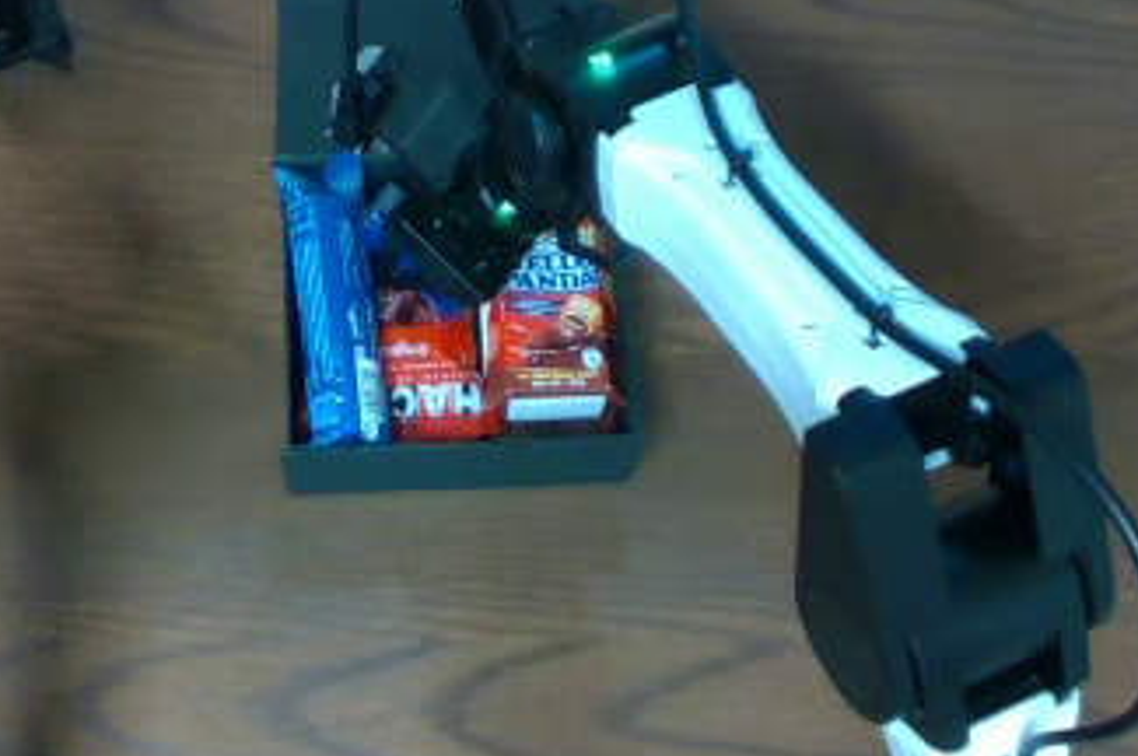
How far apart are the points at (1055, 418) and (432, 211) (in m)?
0.366
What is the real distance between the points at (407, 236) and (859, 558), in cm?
34.9
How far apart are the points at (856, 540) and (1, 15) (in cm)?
48.5
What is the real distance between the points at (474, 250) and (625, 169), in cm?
19.0
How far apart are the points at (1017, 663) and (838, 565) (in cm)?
7.6
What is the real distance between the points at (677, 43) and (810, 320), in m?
0.163
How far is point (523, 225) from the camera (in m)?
0.787
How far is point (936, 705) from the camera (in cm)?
55.0
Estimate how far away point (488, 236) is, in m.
0.808
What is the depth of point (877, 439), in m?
0.515
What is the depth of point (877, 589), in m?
0.524
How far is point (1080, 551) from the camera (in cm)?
54.4
